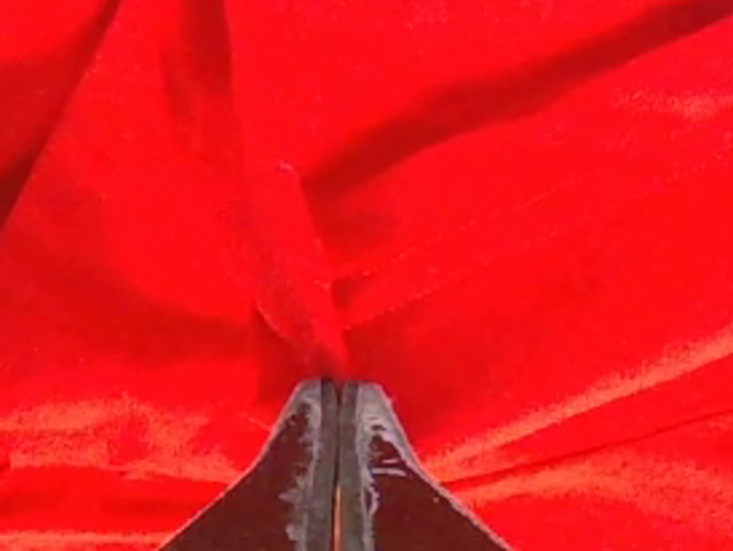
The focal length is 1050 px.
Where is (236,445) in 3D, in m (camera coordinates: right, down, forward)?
(-0.024, 0.031, 0.187)

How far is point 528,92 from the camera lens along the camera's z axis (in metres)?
0.186

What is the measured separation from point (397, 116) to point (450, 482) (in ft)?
0.263

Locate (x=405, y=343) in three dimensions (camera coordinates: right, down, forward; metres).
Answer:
(0.007, 0.013, 0.192)

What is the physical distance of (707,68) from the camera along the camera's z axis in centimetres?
18.5

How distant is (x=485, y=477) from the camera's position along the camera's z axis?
8.57 inches

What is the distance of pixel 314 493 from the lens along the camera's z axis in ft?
0.324

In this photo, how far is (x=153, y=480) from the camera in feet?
0.646

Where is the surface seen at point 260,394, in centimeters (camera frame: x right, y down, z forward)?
(-1.9, 2.2, 18.6)

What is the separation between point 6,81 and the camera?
17.3 cm

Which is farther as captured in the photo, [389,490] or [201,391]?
[201,391]

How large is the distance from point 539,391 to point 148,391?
2.79 inches

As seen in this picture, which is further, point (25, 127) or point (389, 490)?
point (25, 127)

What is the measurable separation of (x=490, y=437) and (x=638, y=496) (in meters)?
0.060

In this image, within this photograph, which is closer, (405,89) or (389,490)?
(389,490)

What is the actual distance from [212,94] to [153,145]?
14mm

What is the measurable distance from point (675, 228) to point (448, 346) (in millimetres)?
48

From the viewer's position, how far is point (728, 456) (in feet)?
0.753

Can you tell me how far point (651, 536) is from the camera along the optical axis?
9.39 inches

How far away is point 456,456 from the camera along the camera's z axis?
191 mm

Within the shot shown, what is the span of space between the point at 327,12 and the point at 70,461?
0.090 meters
